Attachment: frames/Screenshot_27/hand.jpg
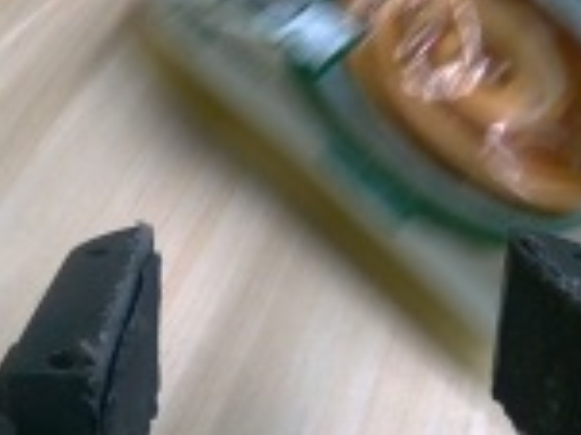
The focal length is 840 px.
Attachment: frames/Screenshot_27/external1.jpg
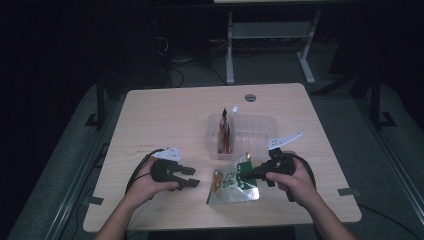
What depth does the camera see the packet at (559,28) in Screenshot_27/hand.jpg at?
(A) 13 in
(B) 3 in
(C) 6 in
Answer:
C
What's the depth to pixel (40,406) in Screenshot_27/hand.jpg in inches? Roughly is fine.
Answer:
3 in
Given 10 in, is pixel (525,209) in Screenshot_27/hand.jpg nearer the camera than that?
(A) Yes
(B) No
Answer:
A
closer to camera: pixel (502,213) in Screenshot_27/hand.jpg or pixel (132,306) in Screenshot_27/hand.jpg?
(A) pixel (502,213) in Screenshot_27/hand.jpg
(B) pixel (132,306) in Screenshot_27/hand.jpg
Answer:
B
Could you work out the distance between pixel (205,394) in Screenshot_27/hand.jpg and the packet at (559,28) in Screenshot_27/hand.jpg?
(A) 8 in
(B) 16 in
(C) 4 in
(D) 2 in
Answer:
C
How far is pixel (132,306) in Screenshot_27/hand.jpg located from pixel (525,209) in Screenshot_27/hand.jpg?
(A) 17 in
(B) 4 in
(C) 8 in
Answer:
B
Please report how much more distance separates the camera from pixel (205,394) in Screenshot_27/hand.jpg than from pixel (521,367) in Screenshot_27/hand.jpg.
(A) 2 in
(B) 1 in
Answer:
A
